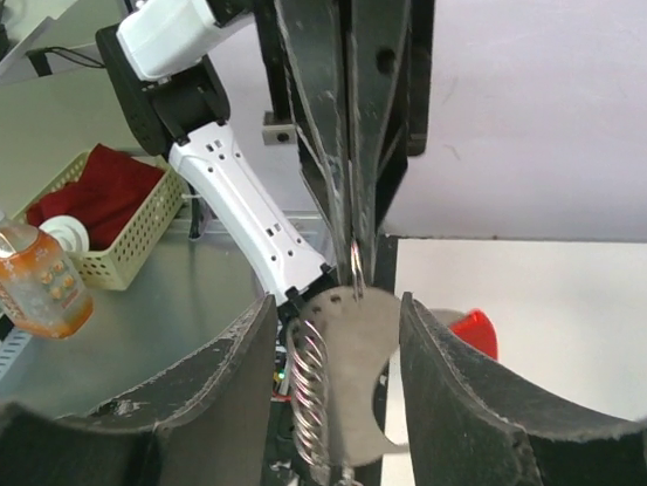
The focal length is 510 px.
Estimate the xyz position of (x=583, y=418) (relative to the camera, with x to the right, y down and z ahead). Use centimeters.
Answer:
(3.5, 2.4, 6.6)

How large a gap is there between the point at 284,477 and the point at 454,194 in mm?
493

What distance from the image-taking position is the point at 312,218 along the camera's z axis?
2.788 ft

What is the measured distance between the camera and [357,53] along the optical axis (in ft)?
0.593

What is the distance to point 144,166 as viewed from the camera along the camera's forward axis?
2.957 feet

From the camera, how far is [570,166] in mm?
734

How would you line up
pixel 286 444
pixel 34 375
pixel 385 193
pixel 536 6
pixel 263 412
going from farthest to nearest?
pixel 34 375
pixel 536 6
pixel 286 444
pixel 385 193
pixel 263 412

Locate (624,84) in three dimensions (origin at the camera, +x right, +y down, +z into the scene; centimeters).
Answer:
(39.5, -20.8, 64.6)

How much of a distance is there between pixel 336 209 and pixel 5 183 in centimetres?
116.9

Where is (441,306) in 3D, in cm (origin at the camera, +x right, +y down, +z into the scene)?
(16.1, 8.6, 67.8)

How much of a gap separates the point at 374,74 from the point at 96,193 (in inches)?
31.27

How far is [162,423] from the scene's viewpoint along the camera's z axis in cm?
6.3

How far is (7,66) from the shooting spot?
495 mm

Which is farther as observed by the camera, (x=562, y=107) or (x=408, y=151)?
(x=562, y=107)

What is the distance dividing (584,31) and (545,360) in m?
0.408

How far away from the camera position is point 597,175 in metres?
0.734

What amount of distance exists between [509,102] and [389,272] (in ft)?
0.954

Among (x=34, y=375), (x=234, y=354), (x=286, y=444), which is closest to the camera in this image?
(x=234, y=354)

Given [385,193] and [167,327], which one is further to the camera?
[167,327]

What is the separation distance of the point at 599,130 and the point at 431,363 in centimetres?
72.0

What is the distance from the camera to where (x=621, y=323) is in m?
0.621

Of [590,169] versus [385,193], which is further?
[590,169]

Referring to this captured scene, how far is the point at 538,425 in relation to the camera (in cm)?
6.2
